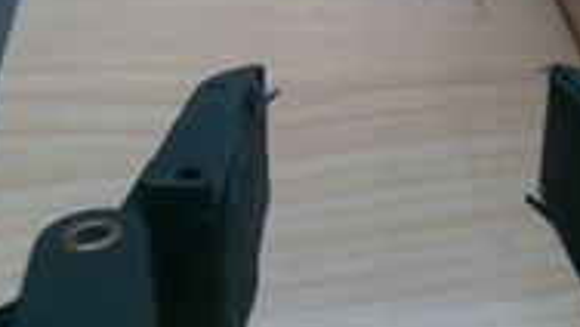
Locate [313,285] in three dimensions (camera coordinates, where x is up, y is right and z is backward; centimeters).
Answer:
(-3.2, 0.7, -18.3)

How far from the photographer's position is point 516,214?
19.7cm

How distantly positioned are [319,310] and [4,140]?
107mm

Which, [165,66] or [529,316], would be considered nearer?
[529,316]

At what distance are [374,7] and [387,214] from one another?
88 millimetres

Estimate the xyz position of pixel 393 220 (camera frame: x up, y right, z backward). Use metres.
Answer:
(-0.016, 0.030, -0.195)

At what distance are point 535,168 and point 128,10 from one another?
5.91 inches

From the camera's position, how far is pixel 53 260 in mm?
67

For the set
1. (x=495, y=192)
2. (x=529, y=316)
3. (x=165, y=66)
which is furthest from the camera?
(x=165, y=66)

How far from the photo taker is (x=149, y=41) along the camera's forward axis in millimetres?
232

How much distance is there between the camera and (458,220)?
196 millimetres

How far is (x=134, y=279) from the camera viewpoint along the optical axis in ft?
0.210

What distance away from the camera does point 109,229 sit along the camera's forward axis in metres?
0.071

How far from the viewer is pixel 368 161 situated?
0.676 ft

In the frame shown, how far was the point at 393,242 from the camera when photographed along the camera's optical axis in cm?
19.1

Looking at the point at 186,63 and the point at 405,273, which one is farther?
the point at 186,63

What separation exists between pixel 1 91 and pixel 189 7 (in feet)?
0.226

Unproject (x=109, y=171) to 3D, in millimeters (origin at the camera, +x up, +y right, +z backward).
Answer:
(-2, -52, -202)

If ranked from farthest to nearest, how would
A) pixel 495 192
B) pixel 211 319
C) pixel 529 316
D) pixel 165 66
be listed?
pixel 165 66
pixel 495 192
pixel 529 316
pixel 211 319

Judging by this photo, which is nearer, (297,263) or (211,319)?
(211,319)

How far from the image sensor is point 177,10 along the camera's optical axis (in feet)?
0.791
